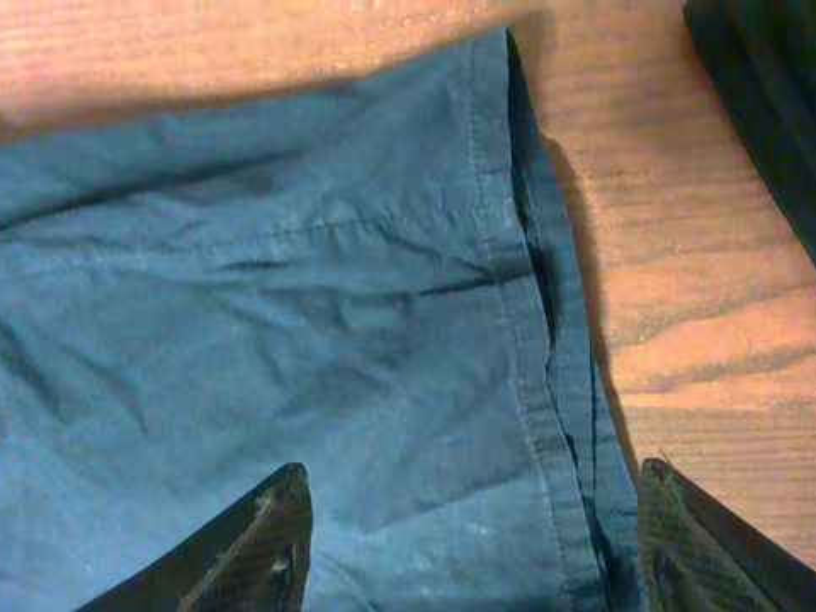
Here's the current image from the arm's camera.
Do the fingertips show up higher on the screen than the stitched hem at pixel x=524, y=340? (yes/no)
No.

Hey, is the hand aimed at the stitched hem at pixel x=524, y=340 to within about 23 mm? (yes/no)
No.

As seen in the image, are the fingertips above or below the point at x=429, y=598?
Above.

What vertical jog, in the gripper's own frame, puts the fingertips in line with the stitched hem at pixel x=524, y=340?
35 mm down.

